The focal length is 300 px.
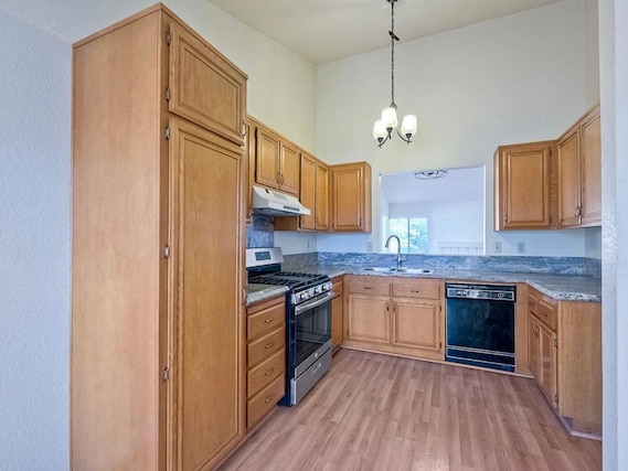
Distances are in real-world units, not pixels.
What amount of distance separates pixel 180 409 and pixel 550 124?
410 cm

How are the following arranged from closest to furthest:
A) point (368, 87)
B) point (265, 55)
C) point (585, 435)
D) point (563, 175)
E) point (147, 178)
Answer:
1. point (147, 178)
2. point (585, 435)
3. point (563, 175)
4. point (265, 55)
5. point (368, 87)

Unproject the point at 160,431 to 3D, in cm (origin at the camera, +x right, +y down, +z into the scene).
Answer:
(-66, 85, 128)

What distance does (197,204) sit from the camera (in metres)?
1.46

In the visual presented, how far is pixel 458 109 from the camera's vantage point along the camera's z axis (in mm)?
3496

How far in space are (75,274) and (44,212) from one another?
32cm

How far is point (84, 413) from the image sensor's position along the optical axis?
147 centimetres

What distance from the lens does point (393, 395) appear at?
2.45 metres

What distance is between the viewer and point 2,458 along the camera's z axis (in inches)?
51.0

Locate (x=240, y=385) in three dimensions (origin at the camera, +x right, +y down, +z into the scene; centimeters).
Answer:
(-44, 90, 178)

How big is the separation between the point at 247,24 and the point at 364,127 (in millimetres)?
1798

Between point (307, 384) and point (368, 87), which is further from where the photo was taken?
point (368, 87)

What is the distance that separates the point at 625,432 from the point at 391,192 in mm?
3322

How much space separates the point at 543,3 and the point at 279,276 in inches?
156

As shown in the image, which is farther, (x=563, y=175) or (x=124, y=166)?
(x=563, y=175)

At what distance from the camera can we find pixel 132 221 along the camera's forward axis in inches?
51.9

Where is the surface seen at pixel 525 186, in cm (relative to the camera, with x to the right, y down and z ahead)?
(213, -49, 294)

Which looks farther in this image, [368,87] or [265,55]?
[368,87]

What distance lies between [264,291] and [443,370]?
208 centimetres

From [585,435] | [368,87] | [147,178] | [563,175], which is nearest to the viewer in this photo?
[147,178]

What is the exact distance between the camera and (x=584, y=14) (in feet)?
9.76

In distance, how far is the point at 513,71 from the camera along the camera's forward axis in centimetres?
327

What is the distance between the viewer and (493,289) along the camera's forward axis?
2820 millimetres
